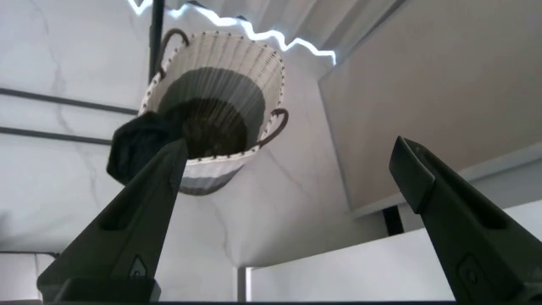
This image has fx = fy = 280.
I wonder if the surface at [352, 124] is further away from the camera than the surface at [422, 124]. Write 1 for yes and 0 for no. 1
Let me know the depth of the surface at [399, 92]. 1.16 m
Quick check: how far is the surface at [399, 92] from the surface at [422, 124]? 0.18 m
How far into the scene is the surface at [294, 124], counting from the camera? 1.38 m
